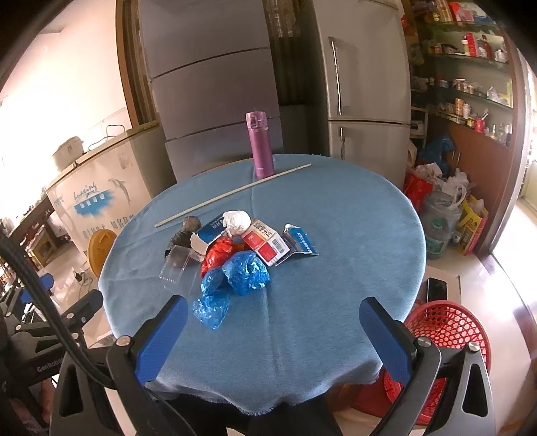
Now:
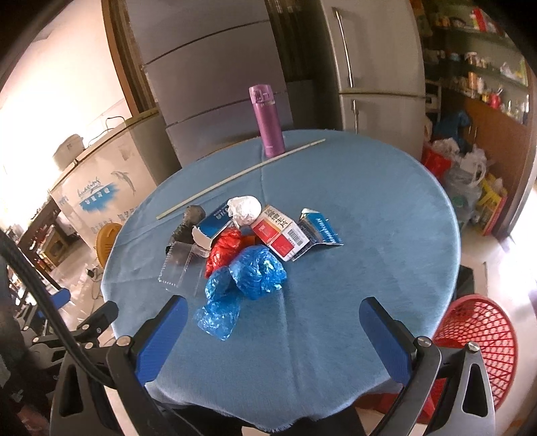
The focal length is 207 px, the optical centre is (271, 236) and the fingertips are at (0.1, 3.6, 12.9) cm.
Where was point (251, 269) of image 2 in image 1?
[241, 268]
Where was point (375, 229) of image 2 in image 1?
[348, 243]
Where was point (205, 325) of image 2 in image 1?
[199, 315]
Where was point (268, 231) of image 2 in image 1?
[256, 240]
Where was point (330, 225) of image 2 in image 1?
[308, 239]
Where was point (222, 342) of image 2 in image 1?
[213, 331]
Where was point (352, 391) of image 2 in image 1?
[324, 373]
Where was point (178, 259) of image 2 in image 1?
[176, 262]
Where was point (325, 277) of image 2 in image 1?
[302, 280]
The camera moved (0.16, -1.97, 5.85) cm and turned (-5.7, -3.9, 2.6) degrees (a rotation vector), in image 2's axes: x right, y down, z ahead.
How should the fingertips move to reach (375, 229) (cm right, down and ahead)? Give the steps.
Match in image 1: (348, 243)
Lens distortion: too large to triangulate
Depth by eye ≈ 31.6 cm
Right of the camera ≈ 17.5 cm
Down from the camera ≈ -1.1 cm
Offset = (right, down, depth) − fingertips = (17.5, -1.1, 31.6) − (0.1, 3.6, 12.9) = (17.4, -4.7, 18.7) cm
Would the fingertips close on that exact spot? no
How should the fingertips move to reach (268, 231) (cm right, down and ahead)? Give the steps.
Match in image 1: (256, 240)
Lens distortion: small
With the camera's turn undone = (256, 240) rotated by (5.7, 3.9, -2.6) degrees = (270, 220)
Shift in y = 220 − 231 = -11 px
Pixels from centre = 220 − 236 = -16 px
Depth = (focal length × move down − pixels from centre × move ahead) / shift = (207 × (-1.97) − (-16) × 5.85) / (-11) = (-407.79 − (-93.6)) / (-11) = -314.19 / (-11) = 28.6 cm
Right of the camera = (x − centre x) × depth / focal length = (268 − 271) × 28.6 / 207 = -0.4 cm
Down from the camera = (y − centre y) × depth / focal length = (231 − 236) × 28.6 / 207 = -0.7 cm
Offset = (right, down, depth) − fingertips = (-0.4, -0.7, 28.6) − (0.1, 3.6, 12.9) = (-0.5, -4.3, 15.7) cm
Would the fingertips close on that exact spot? no
